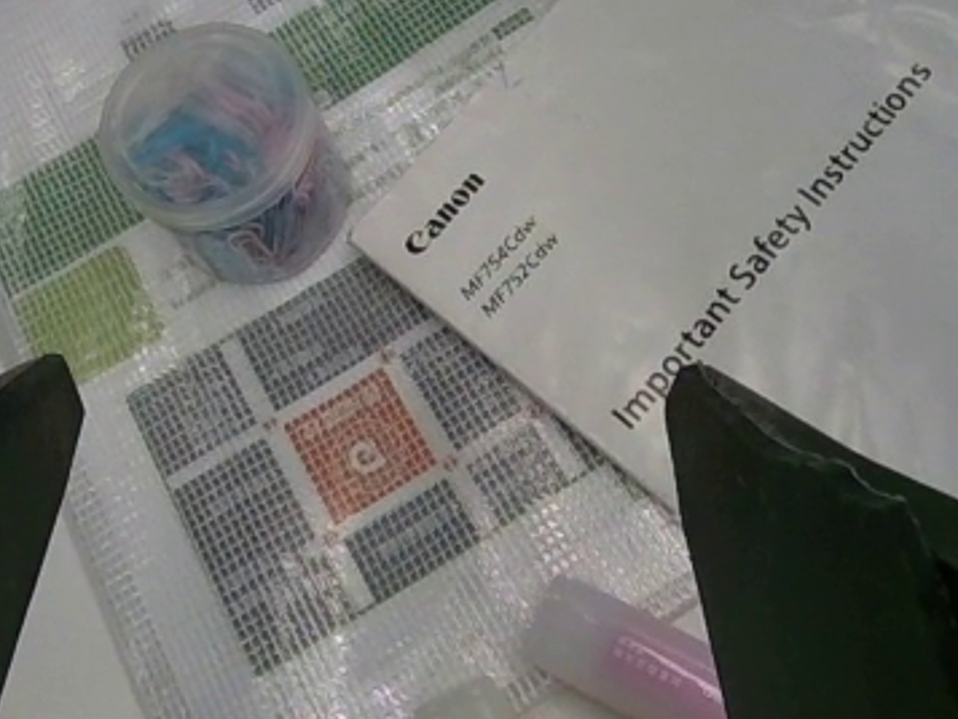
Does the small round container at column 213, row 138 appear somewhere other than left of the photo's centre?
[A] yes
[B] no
[B]
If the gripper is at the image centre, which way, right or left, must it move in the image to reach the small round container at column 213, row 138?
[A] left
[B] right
[A]
